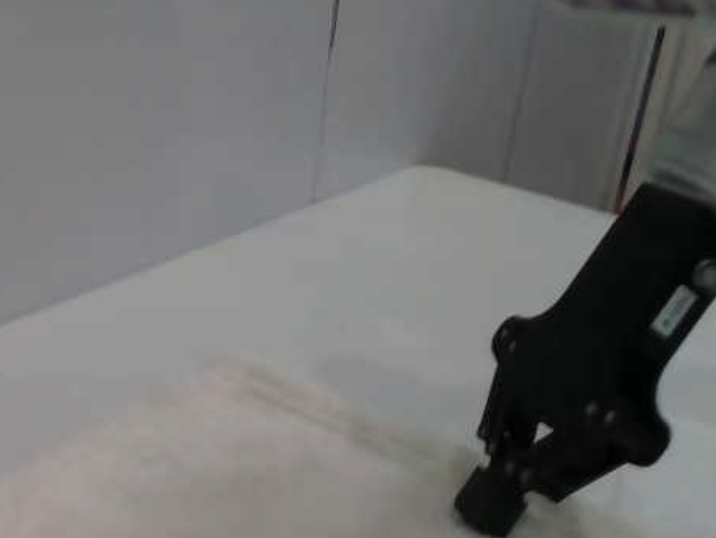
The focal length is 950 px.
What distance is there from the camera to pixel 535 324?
0.36m

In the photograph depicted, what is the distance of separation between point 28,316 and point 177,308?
0.246 feet

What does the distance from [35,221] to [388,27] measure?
0.34 m

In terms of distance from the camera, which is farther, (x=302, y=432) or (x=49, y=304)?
(x=49, y=304)

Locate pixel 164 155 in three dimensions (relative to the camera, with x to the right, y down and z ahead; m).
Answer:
(-0.110, -0.065, 0.545)

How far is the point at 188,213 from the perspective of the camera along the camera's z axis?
0.58m

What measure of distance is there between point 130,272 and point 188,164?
7.2 centimetres

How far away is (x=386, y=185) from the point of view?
0.78 meters

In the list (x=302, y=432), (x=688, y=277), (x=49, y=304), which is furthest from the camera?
(x=49, y=304)

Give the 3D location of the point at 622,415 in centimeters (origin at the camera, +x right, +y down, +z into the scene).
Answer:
(8.7, 4.8, 31.2)

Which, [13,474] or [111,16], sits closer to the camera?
[13,474]

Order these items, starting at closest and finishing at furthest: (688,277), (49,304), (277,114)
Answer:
1. (688,277)
2. (49,304)
3. (277,114)

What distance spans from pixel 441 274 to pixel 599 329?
0.28 metres

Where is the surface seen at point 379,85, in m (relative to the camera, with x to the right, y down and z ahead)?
(0.016, -0.142, 0.731)

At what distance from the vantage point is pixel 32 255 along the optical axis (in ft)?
1.59

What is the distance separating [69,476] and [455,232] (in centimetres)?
38.6

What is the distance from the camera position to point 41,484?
362 mm

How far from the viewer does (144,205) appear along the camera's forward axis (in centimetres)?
54.5

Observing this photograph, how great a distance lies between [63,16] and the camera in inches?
17.78

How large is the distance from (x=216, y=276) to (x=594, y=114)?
80.8cm

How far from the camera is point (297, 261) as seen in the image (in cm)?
60.4

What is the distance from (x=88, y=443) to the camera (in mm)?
388

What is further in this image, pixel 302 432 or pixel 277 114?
pixel 277 114
